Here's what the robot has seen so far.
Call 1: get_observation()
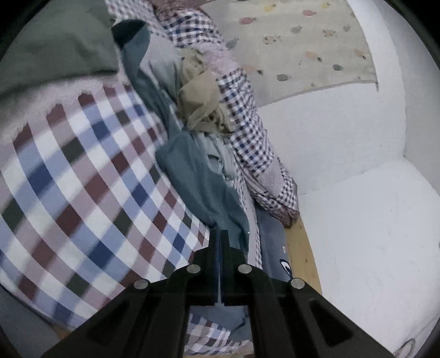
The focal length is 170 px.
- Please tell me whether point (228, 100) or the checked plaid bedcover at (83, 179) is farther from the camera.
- point (228, 100)
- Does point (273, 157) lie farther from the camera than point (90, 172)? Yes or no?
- yes
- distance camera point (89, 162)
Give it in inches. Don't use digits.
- six inches
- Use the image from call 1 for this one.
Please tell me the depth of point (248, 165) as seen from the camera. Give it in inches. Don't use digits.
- thirty-nine inches
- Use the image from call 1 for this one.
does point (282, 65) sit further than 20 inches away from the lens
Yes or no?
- yes
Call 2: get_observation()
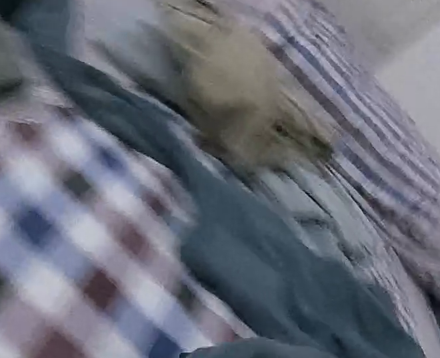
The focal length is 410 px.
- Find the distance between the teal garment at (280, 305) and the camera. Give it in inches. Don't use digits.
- twelve inches
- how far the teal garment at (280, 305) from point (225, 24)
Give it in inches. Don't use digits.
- thirteen inches
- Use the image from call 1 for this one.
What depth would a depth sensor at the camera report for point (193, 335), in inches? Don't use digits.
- nine inches
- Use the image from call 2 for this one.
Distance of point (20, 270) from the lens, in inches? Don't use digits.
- seven inches
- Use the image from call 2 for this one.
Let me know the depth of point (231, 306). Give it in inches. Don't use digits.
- eleven inches
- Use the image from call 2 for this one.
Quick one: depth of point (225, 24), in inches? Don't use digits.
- nineteen inches
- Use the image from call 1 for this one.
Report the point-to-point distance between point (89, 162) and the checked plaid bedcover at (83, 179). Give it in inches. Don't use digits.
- one inch
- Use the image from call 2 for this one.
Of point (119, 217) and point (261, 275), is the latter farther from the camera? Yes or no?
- yes
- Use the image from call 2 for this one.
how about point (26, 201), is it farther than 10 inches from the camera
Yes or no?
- no
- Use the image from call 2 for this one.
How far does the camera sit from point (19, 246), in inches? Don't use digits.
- seven inches
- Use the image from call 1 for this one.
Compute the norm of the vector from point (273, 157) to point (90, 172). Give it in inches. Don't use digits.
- forty-two inches
